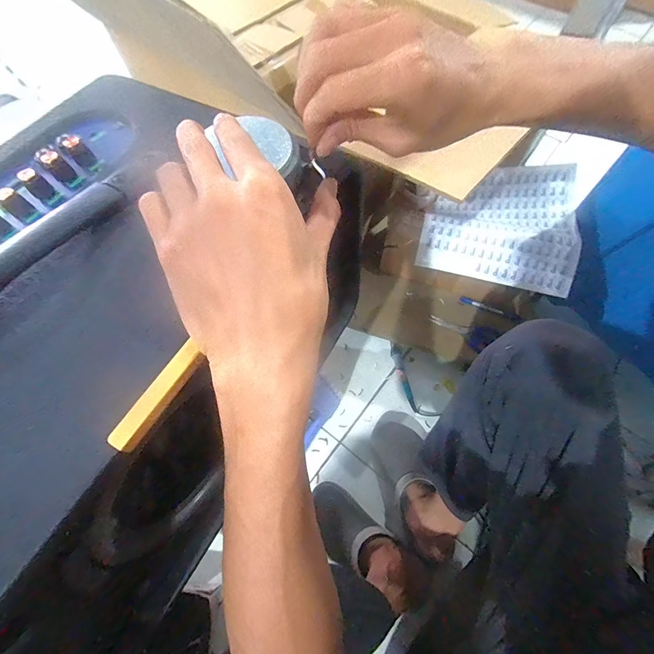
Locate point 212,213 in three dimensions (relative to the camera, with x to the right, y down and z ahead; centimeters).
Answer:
(-5.5, -5.4, 16.2)

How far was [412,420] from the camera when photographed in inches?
28.73

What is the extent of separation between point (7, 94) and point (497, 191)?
1.602m

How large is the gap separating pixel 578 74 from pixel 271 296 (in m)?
0.232

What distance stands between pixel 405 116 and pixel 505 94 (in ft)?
0.215

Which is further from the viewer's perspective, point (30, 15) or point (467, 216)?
point (30, 15)

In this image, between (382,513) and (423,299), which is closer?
(382,513)

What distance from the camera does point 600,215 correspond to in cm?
55.8

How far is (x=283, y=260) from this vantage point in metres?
0.163

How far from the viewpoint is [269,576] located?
18.7cm

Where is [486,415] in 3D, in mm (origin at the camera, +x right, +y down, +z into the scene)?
(183, 101, 388)

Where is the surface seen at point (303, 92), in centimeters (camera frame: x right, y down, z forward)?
(-1.4, -14.3, 20.7)

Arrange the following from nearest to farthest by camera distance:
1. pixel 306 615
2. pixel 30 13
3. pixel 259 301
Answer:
pixel 259 301 → pixel 306 615 → pixel 30 13

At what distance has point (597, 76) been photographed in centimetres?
20.4

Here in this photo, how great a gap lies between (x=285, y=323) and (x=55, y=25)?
1.555m

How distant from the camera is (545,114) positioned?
22.0 centimetres

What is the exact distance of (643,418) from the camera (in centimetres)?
73.9

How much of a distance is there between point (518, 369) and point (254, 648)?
0.307 metres

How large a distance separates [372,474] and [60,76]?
1.592 m

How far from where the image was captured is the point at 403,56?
0.173m

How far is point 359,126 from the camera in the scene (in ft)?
0.720

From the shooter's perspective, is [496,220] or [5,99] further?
[5,99]

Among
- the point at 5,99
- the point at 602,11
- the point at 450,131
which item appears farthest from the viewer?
the point at 5,99
